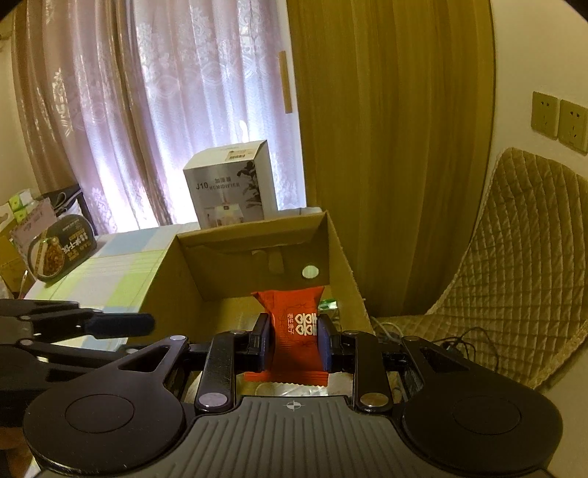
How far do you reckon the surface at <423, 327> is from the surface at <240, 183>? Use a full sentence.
The estimated distance from the surface at <240, 183> to the surface at <423, 327> is 24.5in.
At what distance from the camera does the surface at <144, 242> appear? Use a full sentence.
In camera coordinates, the surface at <144, 242> has a depth of 24.1in.
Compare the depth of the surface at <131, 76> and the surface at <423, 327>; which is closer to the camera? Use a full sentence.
Of the surface at <131, 76> and the surface at <423, 327>, the shallower in depth is the surface at <423, 327>.
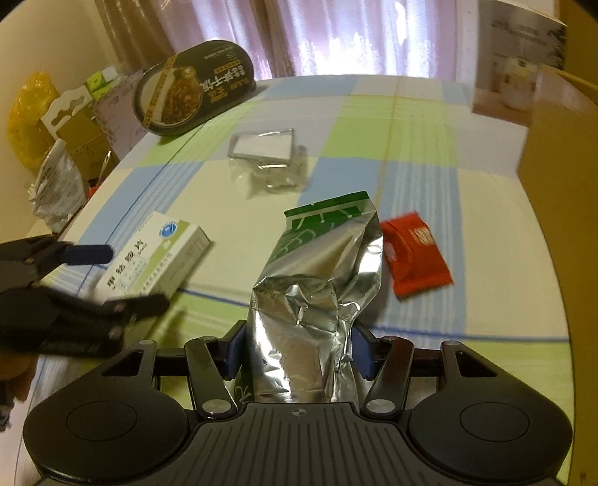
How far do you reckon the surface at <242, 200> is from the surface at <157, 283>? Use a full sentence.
The estimated distance from the surface at <157, 283> to the surface at <242, 200> is 4.6in.
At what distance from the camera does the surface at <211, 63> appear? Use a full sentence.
In camera coordinates, the surface at <211, 63> has a depth of 14.0in.
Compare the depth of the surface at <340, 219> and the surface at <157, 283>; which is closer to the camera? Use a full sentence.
Of the surface at <340, 219> and the surface at <157, 283>, the shallower in depth is the surface at <340, 219>.
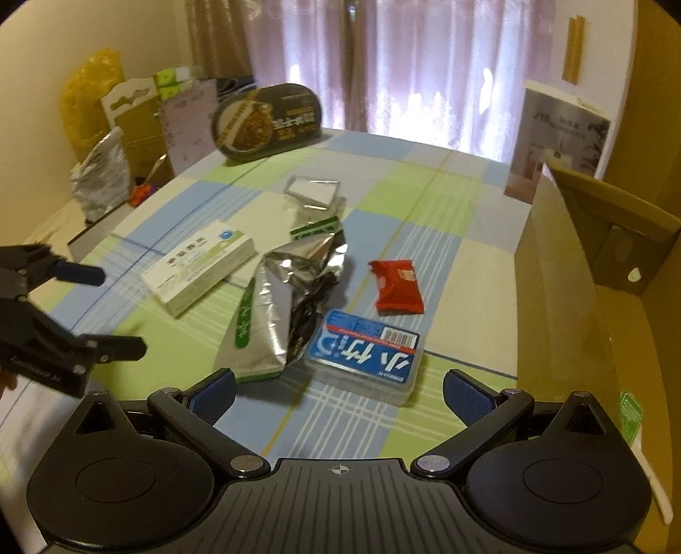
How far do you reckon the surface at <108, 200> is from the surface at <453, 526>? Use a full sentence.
The estimated distance from the surface at <453, 526> to the surface at <108, 200> is 50.2in.
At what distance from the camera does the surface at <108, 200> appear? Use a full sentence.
In camera coordinates, the surface at <108, 200> has a depth of 35.5in.
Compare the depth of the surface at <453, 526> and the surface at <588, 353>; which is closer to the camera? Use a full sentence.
Of the surface at <453, 526> and the surface at <588, 353>, the shallower in depth is the surface at <453, 526>.
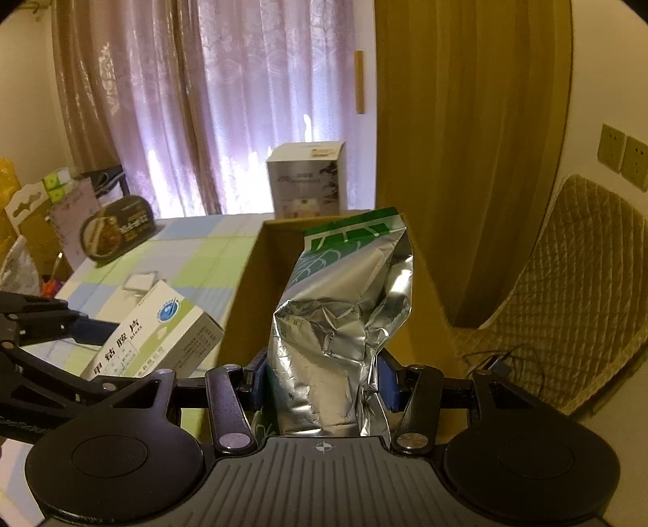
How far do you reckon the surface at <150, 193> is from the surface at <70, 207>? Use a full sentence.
The estimated distance from the surface at <70, 207> to the surface at <150, 193> is 23.7in.
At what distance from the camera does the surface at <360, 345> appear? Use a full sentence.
In camera coordinates, the surface at <360, 345> has a depth of 5.0in.
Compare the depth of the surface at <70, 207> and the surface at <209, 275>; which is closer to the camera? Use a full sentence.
Of the surface at <70, 207> and the surface at <209, 275>, the shallower in depth is the surface at <209, 275>.
